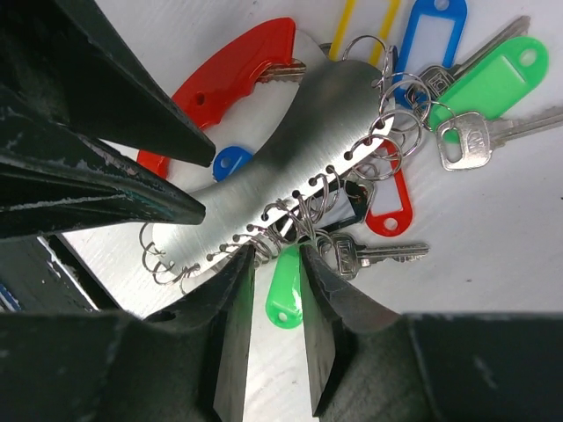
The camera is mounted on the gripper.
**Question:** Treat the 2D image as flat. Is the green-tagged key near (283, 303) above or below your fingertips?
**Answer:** Below.

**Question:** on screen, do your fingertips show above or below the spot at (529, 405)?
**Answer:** Above.

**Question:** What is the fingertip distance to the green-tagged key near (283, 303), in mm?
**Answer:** 48 mm.

